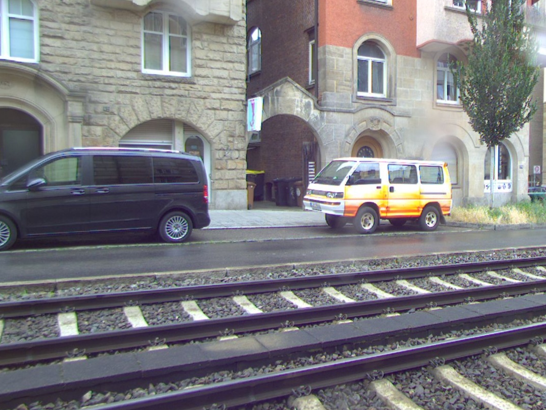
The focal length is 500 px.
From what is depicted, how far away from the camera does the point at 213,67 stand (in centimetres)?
1592

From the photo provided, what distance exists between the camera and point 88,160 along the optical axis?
34.1ft

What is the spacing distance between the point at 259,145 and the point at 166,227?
12.7 metres

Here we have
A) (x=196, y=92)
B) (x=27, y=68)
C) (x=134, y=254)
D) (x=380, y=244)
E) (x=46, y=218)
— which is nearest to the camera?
(x=134, y=254)

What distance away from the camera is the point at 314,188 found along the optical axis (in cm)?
1334

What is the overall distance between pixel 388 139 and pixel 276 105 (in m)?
4.94

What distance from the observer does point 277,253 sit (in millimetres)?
9271

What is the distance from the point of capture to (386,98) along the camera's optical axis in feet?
61.4

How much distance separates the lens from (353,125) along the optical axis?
18105mm

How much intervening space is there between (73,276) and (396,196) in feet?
26.2

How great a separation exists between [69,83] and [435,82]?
626 inches

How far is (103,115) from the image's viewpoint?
14.8 meters

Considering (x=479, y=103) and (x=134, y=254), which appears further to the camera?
(x=479, y=103)

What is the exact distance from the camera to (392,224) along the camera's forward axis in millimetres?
14234

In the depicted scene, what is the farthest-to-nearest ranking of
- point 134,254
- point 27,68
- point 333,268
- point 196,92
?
1. point 196,92
2. point 27,68
3. point 134,254
4. point 333,268

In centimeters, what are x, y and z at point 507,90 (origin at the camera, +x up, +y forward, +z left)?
(352, 1530, -755)

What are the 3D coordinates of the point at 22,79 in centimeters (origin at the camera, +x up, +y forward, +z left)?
(316, 1399, 647)

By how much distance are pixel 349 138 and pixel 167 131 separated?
6335 millimetres

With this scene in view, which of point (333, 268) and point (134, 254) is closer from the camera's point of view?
point (333, 268)

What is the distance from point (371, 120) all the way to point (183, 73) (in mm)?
6959

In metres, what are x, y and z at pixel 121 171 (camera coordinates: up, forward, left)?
(0.66, 10.58, 3.00)

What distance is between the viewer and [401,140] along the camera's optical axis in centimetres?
1907

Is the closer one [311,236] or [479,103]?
[311,236]
